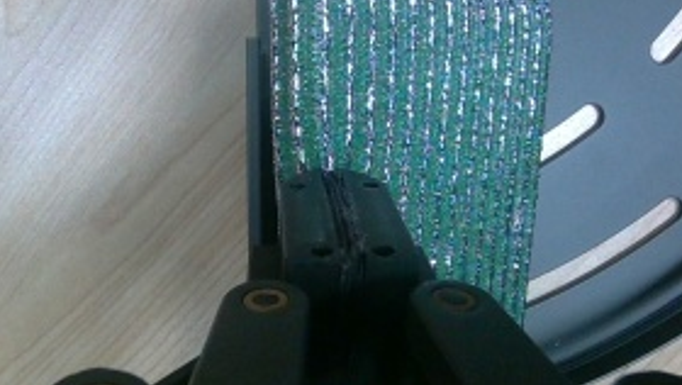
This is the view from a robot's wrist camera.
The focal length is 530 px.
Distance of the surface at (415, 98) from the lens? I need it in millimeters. 129
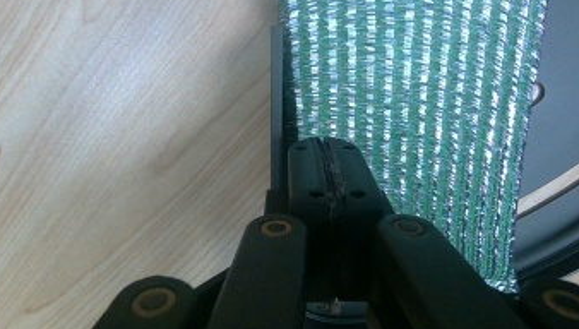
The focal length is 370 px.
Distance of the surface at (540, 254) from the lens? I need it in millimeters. 160
